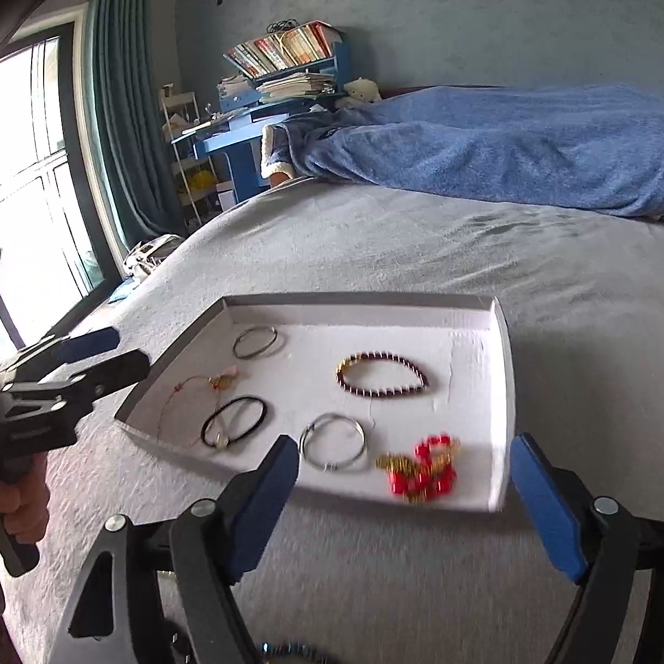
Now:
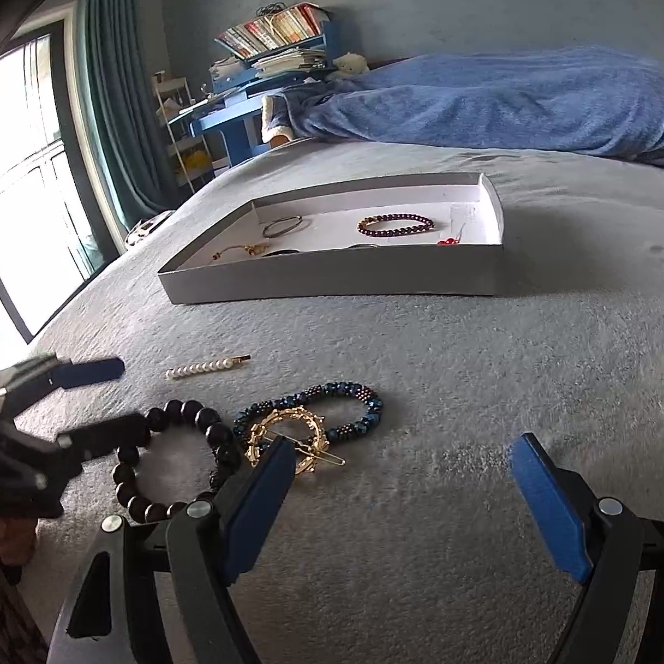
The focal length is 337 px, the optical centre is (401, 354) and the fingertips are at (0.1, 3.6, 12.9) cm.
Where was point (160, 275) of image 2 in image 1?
[115, 421]
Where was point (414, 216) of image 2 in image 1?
[406, 361]
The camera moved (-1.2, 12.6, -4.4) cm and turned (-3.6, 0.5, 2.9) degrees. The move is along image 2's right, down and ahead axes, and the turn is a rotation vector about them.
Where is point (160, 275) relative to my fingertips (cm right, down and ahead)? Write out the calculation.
Same point in image 1: (115, 421)
Lens distortion: too large to triangulate
Estimated depth: about 23.9 cm
Right of the camera: about -21.7 cm
Down from the camera: about -7.2 cm
From the fingertips = (right, down, depth) - fingertips = (-21.7, -7.2, 23.9) - (0.1, 3.6, 12.9) = (-21.8, -10.8, 11.0) cm
Between the fingers? no
